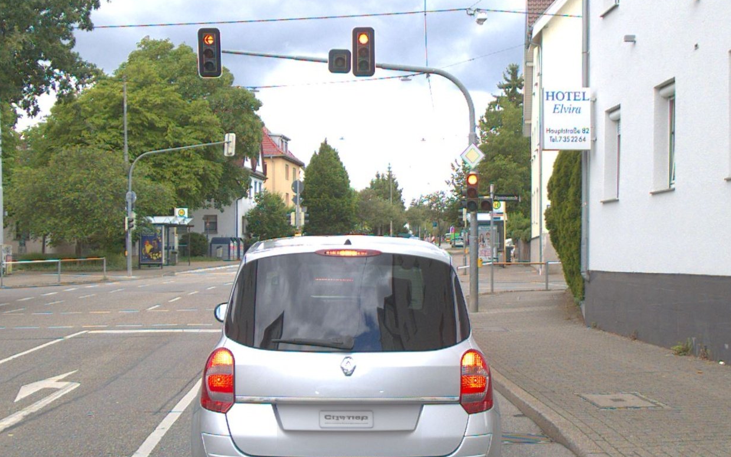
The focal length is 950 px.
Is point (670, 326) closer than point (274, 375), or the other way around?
point (274, 375)

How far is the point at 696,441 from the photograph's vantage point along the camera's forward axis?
7118 mm

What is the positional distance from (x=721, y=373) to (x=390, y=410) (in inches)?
268

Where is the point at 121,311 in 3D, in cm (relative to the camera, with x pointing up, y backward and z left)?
(-192, -2299, 591)

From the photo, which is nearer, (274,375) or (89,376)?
(274,375)

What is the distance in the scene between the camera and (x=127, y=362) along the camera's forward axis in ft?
41.1

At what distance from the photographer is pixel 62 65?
27228mm

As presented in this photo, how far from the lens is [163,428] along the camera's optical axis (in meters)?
7.96

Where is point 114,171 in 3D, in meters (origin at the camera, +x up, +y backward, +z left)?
(2.82, -49.45, 13.04)

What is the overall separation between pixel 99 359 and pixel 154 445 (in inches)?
233

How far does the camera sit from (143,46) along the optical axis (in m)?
72.4

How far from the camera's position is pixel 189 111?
63977 millimetres

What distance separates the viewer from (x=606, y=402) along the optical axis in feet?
28.8

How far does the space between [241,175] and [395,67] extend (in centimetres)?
4862

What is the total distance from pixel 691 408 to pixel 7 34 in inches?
855

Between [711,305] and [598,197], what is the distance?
4690 millimetres

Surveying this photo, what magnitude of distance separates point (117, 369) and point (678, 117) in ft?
26.3

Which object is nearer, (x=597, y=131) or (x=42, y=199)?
(x=597, y=131)

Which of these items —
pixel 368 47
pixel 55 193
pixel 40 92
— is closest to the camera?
pixel 368 47

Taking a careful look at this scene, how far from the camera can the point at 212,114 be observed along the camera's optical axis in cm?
6631

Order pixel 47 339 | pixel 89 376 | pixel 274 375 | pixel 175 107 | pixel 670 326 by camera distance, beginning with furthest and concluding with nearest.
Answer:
pixel 175 107
pixel 47 339
pixel 670 326
pixel 89 376
pixel 274 375

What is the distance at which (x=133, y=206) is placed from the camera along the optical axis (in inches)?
1821

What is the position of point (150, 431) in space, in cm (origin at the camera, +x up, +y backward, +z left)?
(-159, -779, 177)
